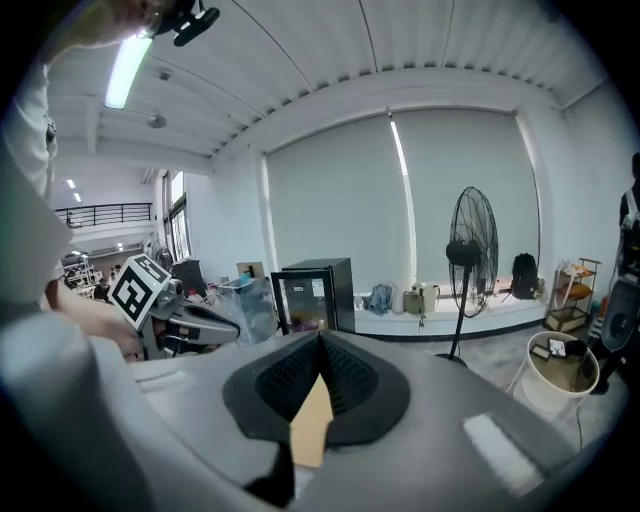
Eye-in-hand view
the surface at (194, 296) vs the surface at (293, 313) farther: the surface at (194, 296)
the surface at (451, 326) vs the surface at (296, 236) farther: the surface at (296, 236)
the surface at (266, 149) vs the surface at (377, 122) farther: the surface at (266, 149)
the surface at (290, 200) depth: 6.1 feet
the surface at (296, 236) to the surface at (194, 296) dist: 5.7 feet
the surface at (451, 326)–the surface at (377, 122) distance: 7.6 feet
